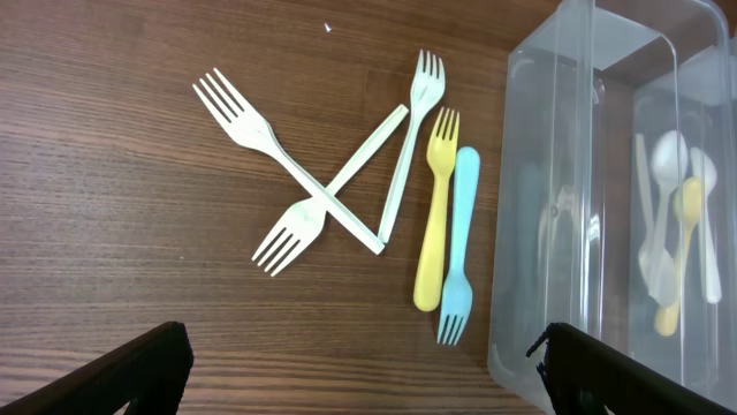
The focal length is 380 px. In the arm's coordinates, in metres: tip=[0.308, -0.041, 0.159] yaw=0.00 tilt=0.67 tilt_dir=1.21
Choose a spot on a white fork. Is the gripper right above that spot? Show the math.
White fork: pixel (297, 228)
Spot straight below the gripper: (299, 296)
Gap right in the image ≈ -0.004 m
Gap up in the image ≈ 0.045 m
Image right, in the arm's axes = (cos(yaw), sin(yaw)) = (cos(0.00), sin(0.00)) = (1.000, 0.000)
Image up, in the arm's axes = (-sin(yaw), cos(yaw)) = (0.000, 1.000)
Move = gap right · image right + gap up · image up = -0.004 · (1.000, 0.000) + 0.045 · (0.000, 1.000) = (-0.004, 0.045) m
New position = tip + move = (0.308, -0.041) + (-0.004, 0.045) = (0.304, 0.004) m
Distance to move = √((-0.004)² + 0.045²) = 0.045 m
Lined up (within 0.02 m)? 0.045 ≥ 0.02, so no
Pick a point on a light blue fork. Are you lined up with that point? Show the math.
Light blue fork: pixel (456, 288)
Spot straight below the gripper: (299, 296)
Gap right in the image ≈ 0.118 m
Gap up in the image ≈ 0.004 m
Image right, in the arm's axes = (cos(yaw), sin(yaw)) = (cos(0.00), sin(0.00)) = (1.000, 0.000)
Image up, in the arm's axes = (-sin(yaw), cos(yaw)) = (0.000, 1.000)
Move = gap right · image right + gap up · image up = 0.118 · (1.000, 0.000) + 0.004 · (0.000, 1.000) = (0.118, 0.004) m
New position = tip + move = (0.308, -0.041) + (0.118, 0.004) = (0.426, -0.037) m
Distance to move = √(0.118² + 0.004²) = 0.118 m
Lined up (within 0.02 m)? 0.118 ≥ 0.02, so no
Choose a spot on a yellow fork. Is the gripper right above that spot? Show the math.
Yellow fork: pixel (443, 138)
Spot straight below the gripper: (299, 296)
Gap right in the image ≈ 0.112 m
Gap up in the image ≈ 0.124 m
Image right, in the arm's axes = (cos(yaw), sin(yaw)) = (cos(0.00), sin(0.00)) = (1.000, 0.000)
Image up, in the arm's axes = (-sin(yaw), cos(yaw)) = (0.000, 1.000)
Move = gap right · image right + gap up · image up = 0.112 · (1.000, 0.000) + 0.124 · (0.000, 1.000) = (0.112, 0.124) m
New position = tip + move = (0.308, -0.041) + (0.112, 0.124) = (0.420, 0.083) m
Distance to move = √(0.112² + 0.124²) = 0.167 m
Lined up (within 0.02 m)? 0.167 ≥ 0.02, so no
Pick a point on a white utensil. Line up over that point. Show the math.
White utensil: pixel (428, 84)
Spot straight below the gripper: (299, 296)
Gap right in the image ≈ 0.095 m
Gap up in the image ≈ 0.164 m
Image right, in the arm's axes = (cos(yaw), sin(yaw)) = (cos(0.00), sin(0.00)) = (1.000, 0.000)
Image up, in the arm's axes = (-sin(yaw), cos(yaw)) = (0.000, 1.000)
Move = gap right · image right + gap up · image up = 0.095 · (1.000, 0.000) + 0.164 · (0.000, 1.000) = (0.095, 0.164) m
New position = tip + move = (0.308, -0.041) + (0.095, 0.164) = (0.403, 0.123) m
Distance to move = √(0.095² + 0.164²) = 0.190 m
Lined up before moving (within 0.02 m)? 0.190 ≥ 0.02, so no
